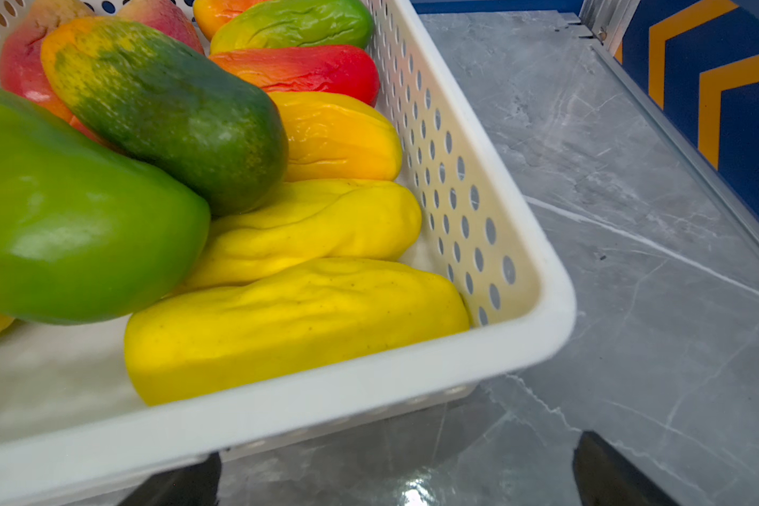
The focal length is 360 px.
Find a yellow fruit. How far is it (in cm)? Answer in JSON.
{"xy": [335, 310], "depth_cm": 13.2}
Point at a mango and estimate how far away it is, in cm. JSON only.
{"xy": [60, 232], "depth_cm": 11.0}
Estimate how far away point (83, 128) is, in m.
0.148
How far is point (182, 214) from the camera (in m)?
0.129
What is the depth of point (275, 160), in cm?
14.7
